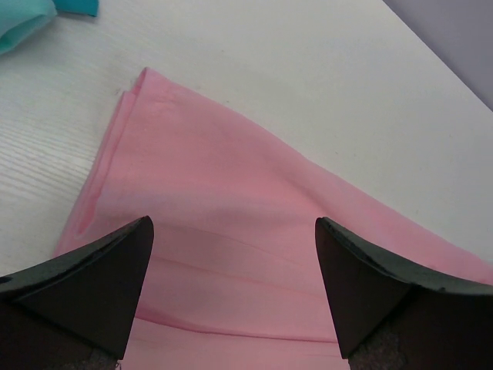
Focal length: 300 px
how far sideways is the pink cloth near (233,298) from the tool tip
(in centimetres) 0.4 cm to the left
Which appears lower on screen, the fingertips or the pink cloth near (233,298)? the pink cloth near (233,298)
